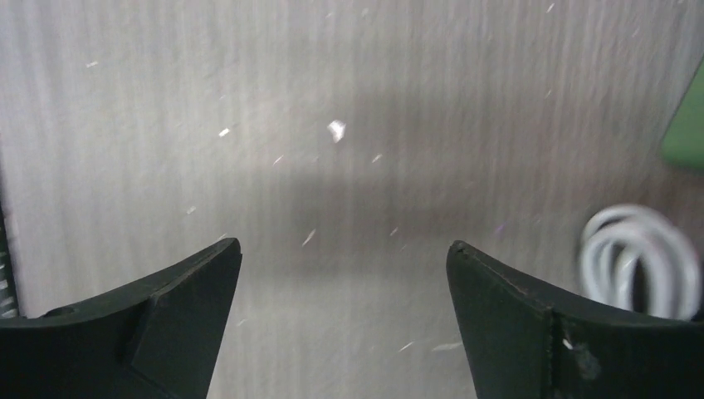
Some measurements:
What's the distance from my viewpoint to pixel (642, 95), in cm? Looking through the camera, pixel (642, 95) is about 20.0 cm away.
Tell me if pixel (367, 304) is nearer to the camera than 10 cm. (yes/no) no
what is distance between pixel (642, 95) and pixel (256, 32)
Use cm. Straight-line distance, pixel (642, 95) to pixel (256, 32): 21.6 cm.
